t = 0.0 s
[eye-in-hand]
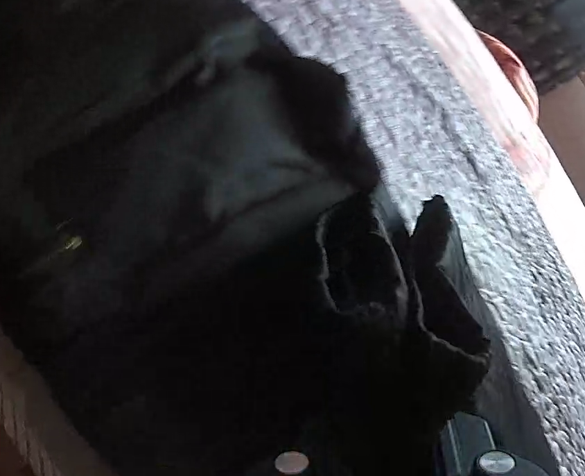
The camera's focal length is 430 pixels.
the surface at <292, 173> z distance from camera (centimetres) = 23.3
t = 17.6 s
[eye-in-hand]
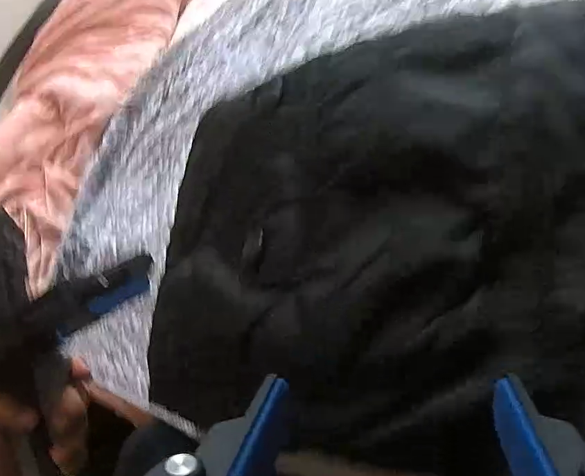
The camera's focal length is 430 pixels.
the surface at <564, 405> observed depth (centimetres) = 13.3
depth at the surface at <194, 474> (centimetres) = 7.8
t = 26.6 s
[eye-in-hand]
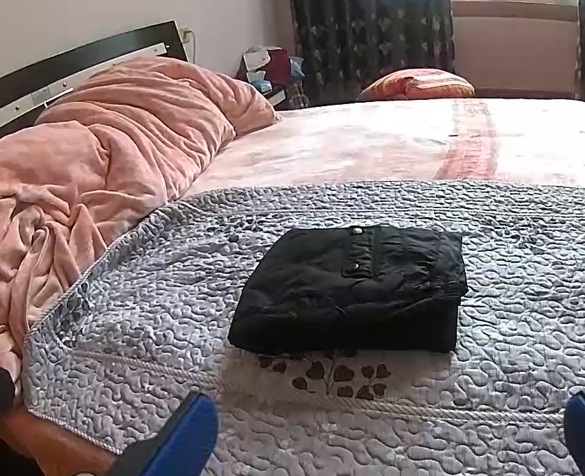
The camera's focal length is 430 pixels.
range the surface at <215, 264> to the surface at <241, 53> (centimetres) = 249.6
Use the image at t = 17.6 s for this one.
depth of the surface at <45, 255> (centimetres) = 79.4
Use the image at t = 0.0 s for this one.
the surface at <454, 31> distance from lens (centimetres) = 111.3
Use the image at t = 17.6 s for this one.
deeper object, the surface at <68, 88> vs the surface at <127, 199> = surface at <68, 88>
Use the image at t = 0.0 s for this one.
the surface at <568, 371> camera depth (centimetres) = 46.3
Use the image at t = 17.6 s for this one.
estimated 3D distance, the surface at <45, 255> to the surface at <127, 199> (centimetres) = 24.7
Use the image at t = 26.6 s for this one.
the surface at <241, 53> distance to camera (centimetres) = 290.7
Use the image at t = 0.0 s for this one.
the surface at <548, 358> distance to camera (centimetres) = 43.4
